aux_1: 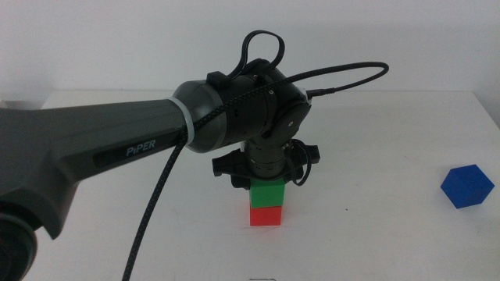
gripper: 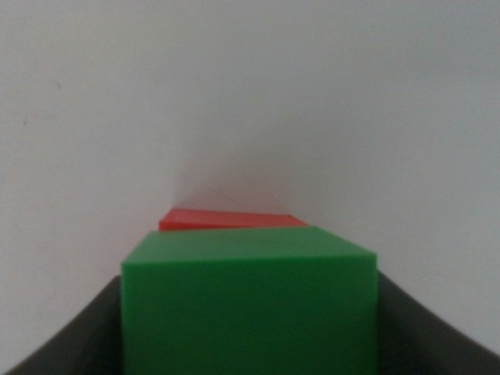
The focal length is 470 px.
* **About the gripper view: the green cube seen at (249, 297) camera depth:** 9.4 centimetres
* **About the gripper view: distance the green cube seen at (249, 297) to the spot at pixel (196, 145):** 9.8 centimetres
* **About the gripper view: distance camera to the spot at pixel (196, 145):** 18.1 centimetres
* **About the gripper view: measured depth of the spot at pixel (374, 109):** 18.9 centimetres
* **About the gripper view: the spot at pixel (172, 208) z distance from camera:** 18.0 centimetres
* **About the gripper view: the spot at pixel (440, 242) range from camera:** 19.5 centimetres
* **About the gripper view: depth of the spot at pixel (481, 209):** 19.7 centimetres
